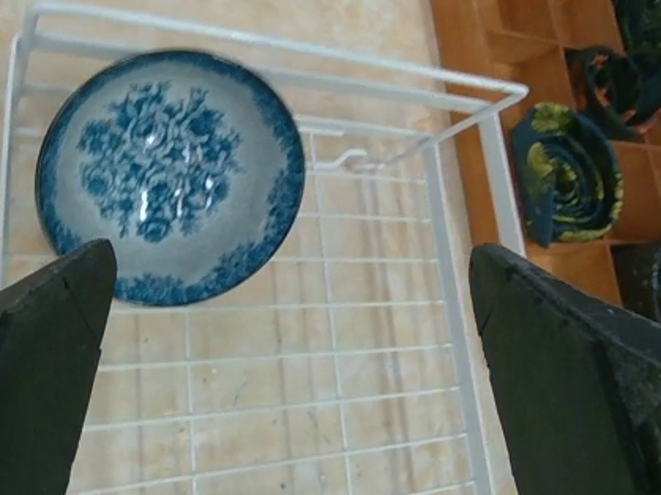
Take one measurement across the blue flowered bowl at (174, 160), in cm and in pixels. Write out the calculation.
Actual size: about 11.7 cm
Opposite edges: (69, 99), (275, 251)
Size in the image = sqrt((275 - 69)^2 + (251 - 99)^2) = 256 px
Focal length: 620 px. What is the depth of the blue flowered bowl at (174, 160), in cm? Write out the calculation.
Distance from the camera = focal length * actual size / size in the image = 620 * 11.7 / 256 = 28.3 cm
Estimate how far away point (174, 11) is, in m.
0.41
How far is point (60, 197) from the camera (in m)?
0.27
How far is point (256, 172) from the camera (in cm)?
31.1
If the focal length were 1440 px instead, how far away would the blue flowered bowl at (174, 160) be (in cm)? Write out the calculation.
Distance from the camera = focal length * actual size / size in the image = 1440 * 11.7 / 256 = 65.8 cm
